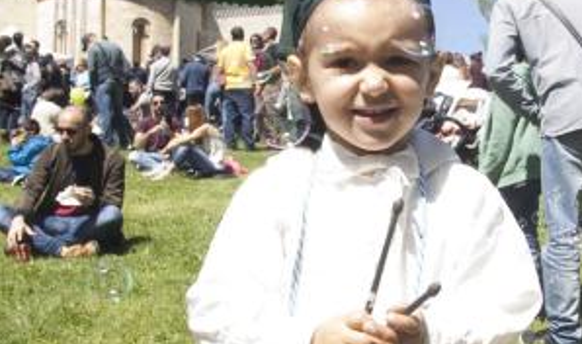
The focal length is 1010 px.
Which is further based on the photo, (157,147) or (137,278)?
(157,147)

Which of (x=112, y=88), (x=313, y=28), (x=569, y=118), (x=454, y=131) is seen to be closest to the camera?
(x=313, y=28)

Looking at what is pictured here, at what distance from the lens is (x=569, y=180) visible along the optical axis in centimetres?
497

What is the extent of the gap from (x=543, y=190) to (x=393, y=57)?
137 inches

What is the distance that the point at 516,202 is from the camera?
5.72 m

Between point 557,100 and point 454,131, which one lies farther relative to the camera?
point 454,131

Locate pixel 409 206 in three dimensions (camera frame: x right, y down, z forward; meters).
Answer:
(0.22, 0.06, 1.87)

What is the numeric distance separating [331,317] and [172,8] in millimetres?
47355

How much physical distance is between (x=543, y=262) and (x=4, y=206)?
507 cm

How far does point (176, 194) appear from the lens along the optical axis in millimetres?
11269

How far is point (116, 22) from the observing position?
47265 mm

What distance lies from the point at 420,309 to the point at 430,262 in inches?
7.1

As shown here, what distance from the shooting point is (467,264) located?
183cm

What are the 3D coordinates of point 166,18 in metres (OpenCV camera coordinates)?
(-5.66, -7.10, 47.90)

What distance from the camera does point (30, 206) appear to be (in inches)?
306

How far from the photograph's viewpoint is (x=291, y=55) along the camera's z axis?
1962 millimetres

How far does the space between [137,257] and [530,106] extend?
11.8ft

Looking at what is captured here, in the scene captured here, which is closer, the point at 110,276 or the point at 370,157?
the point at 370,157

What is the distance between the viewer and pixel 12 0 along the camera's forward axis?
49618mm

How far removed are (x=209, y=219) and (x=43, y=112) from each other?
4.46 meters

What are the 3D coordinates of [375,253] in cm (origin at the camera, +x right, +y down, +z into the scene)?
(15, 15, 182)

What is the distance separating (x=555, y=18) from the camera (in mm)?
4967

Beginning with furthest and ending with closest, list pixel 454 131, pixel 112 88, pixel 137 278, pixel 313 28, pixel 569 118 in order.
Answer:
1. pixel 112 88
2. pixel 454 131
3. pixel 137 278
4. pixel 569 118
5. pixel 313 28
